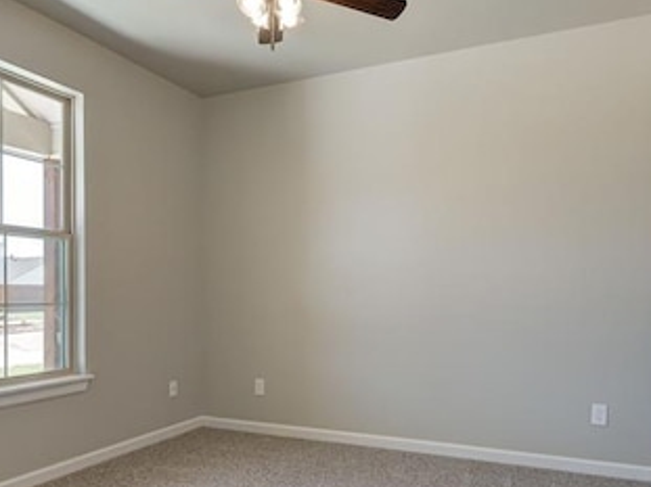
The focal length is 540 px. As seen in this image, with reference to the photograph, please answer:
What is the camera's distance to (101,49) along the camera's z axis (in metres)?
3.60

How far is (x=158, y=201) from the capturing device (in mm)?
4004

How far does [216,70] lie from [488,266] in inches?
91.4

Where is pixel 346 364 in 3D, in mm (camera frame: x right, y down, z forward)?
(154, 886, 3821)

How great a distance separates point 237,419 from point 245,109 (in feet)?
7.94

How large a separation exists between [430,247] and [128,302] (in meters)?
2.08

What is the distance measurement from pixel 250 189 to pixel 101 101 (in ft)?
3.93

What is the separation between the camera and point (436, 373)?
3.54m

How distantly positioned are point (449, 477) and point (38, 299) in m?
2.64

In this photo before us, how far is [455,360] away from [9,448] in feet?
8.70

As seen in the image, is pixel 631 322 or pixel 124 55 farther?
pixel 124 55

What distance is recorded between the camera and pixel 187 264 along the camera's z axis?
4.26 meters

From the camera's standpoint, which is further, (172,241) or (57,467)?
(172,241)

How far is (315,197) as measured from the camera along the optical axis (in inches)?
159

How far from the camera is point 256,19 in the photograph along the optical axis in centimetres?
242

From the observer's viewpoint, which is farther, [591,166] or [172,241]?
[172,241]

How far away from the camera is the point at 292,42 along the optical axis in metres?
3.52

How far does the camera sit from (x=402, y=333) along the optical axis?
144 inches

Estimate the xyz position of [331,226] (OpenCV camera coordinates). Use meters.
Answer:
(0.05, -0.10, 3.97)

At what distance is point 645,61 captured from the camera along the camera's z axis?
3.15m

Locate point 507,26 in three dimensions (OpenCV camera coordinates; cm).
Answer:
(107, -125, 330)
